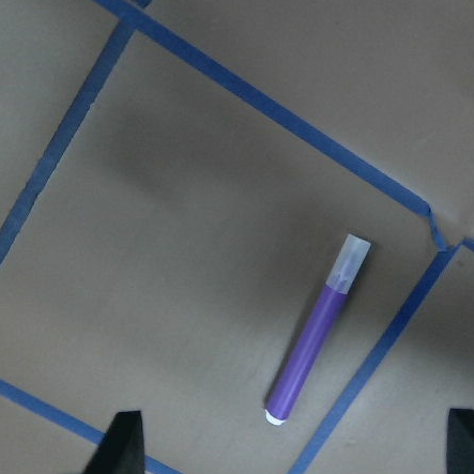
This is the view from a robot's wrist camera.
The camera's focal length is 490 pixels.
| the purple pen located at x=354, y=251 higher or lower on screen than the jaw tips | higher |
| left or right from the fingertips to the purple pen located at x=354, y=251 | right |
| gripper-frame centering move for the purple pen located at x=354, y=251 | 47 millimetres right, 34 millimetres up |
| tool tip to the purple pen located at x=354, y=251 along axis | 151 millimetres |
